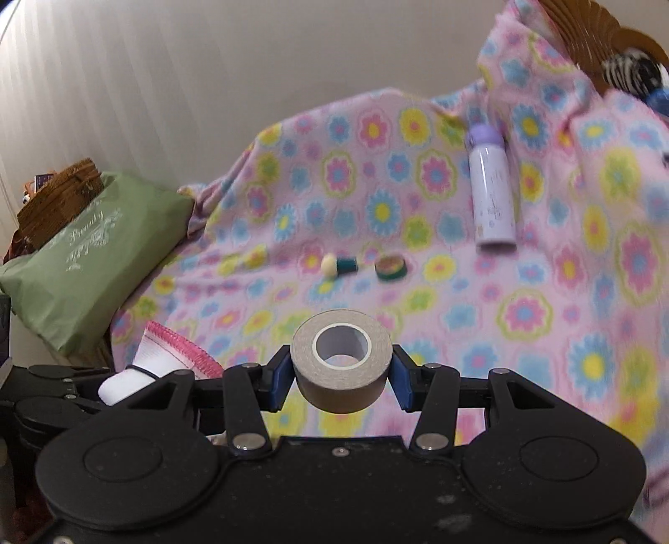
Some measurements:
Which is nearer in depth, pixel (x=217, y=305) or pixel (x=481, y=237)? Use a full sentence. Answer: Weighing pixel (x=217, y=305) against pixel (x=481, y=237) for camera distance, the nearer is pixel (x=481, y=237).
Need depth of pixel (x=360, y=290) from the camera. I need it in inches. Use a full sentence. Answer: The distance between the lens and pixel (x=360, y=290) is 18.1 inches.
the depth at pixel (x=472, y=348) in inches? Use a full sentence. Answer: By my estimate, pixel (x=472, y=348) is 11.7 inches from the camera.
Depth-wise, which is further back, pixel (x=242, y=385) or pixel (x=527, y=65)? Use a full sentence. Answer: Of pixel (x=242, y=385) and pixel (x=527, y=65), the one with the larger depth is pixel (x=527, y=65).
